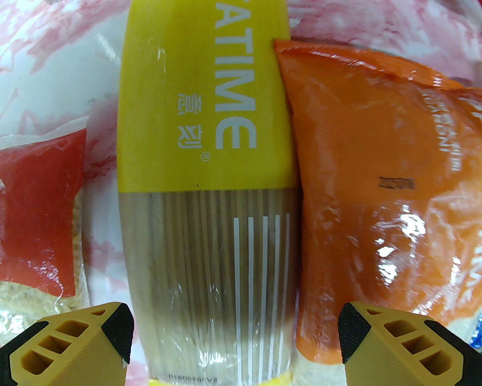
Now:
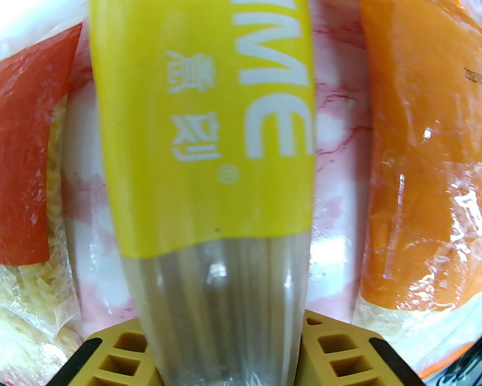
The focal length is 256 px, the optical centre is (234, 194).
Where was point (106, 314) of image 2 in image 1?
hidden
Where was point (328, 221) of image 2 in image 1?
hidden
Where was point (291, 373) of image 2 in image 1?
on the gripper
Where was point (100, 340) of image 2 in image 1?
on the gripper
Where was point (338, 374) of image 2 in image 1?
on the gripper
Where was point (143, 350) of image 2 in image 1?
on the gripper
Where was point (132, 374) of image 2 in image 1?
on the gripper
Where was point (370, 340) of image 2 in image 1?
on the gripper
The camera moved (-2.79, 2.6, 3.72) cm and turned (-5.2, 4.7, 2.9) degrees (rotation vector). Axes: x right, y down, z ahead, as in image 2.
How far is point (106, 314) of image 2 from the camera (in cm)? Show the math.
In image 1: hidden, so can't triangulate
Depth: about 9.8 cm
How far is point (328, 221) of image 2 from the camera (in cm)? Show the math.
In image 1: hidden, so can't triangulate
Depth: about 9.6 cm
